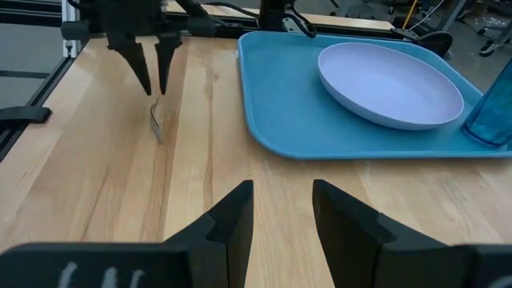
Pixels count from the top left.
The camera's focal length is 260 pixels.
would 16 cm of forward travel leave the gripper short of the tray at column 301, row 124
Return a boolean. True
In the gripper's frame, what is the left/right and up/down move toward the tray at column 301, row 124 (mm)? Right 53 mm; down 48 mm.
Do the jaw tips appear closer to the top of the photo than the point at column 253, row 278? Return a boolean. True.
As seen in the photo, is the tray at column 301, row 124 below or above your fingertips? Above.
